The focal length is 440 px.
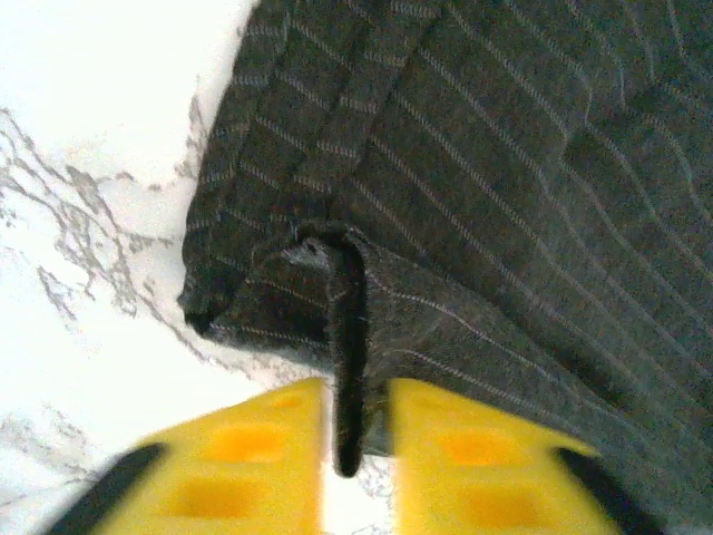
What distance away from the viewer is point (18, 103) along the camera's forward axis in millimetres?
92

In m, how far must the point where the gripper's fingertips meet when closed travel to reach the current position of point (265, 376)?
0.04

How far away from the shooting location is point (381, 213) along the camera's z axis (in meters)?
0.11

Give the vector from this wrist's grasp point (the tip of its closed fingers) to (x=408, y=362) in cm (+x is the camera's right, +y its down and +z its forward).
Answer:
(1.2, -0.7, 0.7)

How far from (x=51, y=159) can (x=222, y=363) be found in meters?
0.07

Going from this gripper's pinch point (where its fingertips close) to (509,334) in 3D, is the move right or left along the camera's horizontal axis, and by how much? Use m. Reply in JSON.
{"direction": "right", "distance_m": 0.043}

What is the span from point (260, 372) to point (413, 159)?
0.07m

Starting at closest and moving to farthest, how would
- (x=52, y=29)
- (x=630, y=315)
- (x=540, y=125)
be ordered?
1. (x=52, y=29)
2. (x=540, y=125)
3. (x=630, y=315)

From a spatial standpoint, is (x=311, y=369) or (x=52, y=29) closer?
(x=52, y=29)

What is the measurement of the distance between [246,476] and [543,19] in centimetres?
11.9

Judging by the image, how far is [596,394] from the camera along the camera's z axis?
146 mm

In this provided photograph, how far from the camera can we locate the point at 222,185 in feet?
0.35

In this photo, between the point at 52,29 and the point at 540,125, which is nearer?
the point at 52,29

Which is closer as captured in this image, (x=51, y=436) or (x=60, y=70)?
(x=60, y=70)

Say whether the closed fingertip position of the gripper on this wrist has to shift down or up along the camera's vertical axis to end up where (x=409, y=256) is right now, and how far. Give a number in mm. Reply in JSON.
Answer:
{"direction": "up", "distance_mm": 32}

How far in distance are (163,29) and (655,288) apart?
16.4cm

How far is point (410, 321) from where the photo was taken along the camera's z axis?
0.10 metres

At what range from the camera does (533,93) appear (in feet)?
0.36

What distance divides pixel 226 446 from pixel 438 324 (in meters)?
0.06

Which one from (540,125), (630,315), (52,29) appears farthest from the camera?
(630,315)

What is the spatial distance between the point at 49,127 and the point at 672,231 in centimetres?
17.8

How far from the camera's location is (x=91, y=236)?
104 millimetres

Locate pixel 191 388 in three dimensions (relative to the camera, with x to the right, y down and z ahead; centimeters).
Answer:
(-4.6, 3.4, 12.2)

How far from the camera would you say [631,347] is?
5.88 inches

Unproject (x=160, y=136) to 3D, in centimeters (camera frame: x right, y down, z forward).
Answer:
(-4.5, -3.0, 10.1)

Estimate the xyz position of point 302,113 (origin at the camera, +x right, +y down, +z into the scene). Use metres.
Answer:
(-0.013, -0.037, 0.105)

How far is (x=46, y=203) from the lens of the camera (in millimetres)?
99
